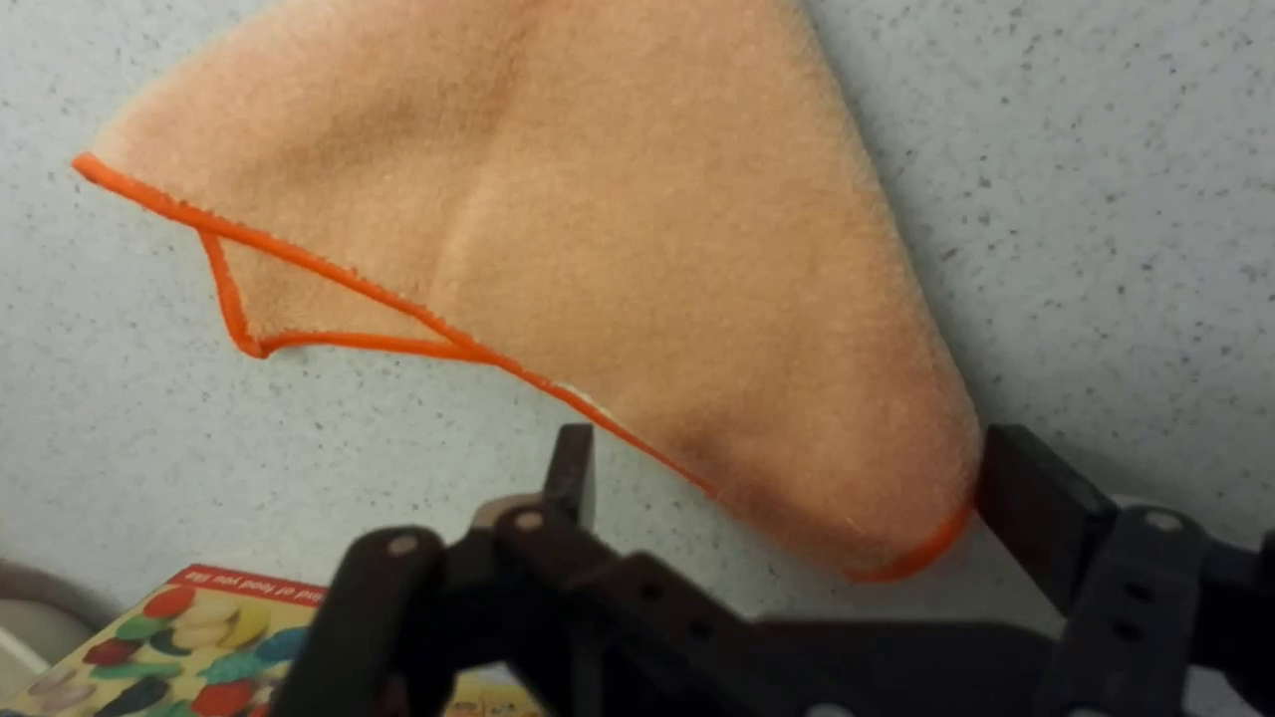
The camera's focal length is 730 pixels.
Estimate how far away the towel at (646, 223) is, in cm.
17.6
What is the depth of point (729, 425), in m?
0.184
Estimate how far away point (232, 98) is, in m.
0.178
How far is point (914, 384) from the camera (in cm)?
16.7
